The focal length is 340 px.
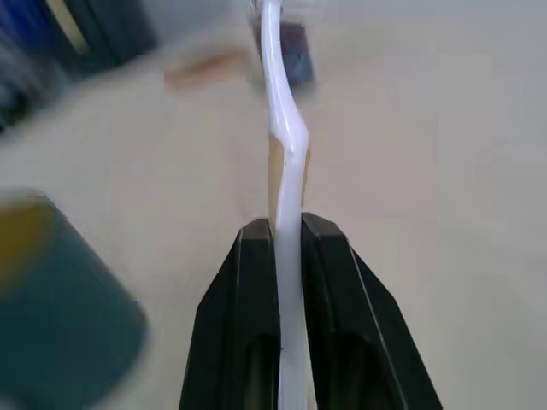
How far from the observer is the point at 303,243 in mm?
81

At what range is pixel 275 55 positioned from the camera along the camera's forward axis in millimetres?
110

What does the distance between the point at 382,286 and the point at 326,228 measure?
0.018 m

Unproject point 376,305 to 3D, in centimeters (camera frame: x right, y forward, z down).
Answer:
(2.0, 6.3, 1.9)

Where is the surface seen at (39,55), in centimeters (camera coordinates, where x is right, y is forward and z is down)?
(-61.5, 89.7, -39.8)

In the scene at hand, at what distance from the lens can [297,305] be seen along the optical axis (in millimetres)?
80

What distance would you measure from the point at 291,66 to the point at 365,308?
1.123 feet

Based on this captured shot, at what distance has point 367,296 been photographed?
0.064 metres

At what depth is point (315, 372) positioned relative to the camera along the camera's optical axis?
6.9 cm

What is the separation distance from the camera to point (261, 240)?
0.244 feet

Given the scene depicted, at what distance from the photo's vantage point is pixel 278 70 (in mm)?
107

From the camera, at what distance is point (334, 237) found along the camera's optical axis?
75 millimetres

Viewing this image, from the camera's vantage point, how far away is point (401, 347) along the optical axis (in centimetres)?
5.8

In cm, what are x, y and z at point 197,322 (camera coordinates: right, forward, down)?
(-1.3, 6.2, 2.2)
